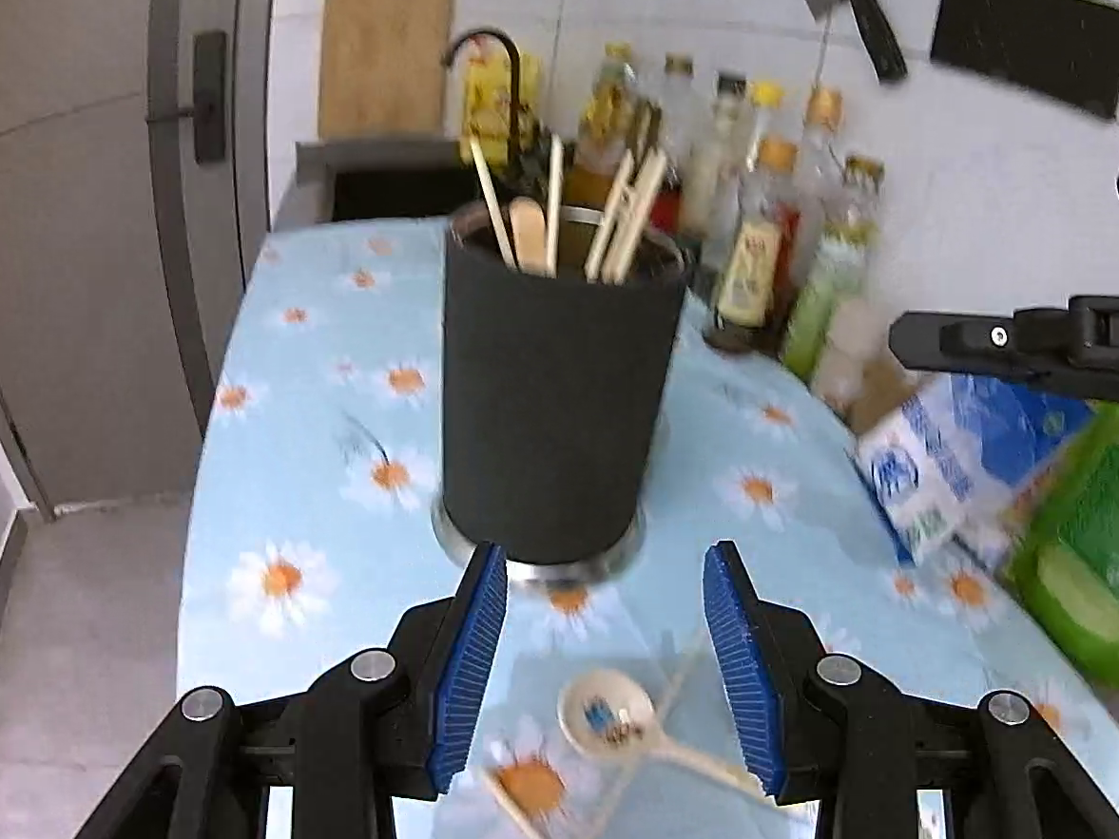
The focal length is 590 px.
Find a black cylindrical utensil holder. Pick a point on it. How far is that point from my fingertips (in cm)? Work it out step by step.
Where the fingertips would meet: pixel (607, 565), depth ≈ 13.1 cm
Black cylindrical utensil holder: pixel (554, 371), depth ≈ 22.3 cm
Ahead = object depth - fingertip depth = 22.3 - 13.1 = 9.2 cm
Right of the fingertips ≈ -2.0 cm
Down from the fingertips ≈ -5.1 cm
Total distance = √(ahead² + right² + down²) = √(9.2² + (-2.0)² + (-5.1)²) = 10.7 cm
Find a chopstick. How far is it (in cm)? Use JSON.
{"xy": [501, 233], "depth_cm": 26.3}
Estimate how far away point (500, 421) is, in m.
0.24
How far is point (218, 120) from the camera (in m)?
0.88
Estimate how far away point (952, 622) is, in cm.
29.5
